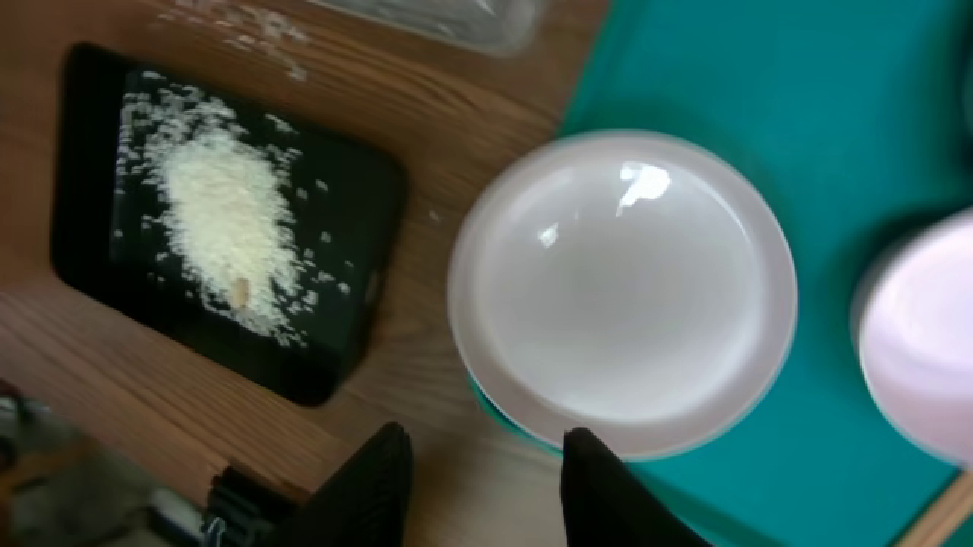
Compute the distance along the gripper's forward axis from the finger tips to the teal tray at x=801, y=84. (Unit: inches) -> 7.9 in
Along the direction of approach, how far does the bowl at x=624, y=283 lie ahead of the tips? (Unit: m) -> 0.188 m
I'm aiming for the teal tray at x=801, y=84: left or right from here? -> Right
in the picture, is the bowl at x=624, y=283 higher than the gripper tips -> Yes
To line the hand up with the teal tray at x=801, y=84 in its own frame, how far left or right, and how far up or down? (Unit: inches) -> 6.4 in right; 2.0 in up
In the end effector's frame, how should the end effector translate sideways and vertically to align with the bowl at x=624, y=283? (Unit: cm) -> 8.0 cm right; 6.0 cm down
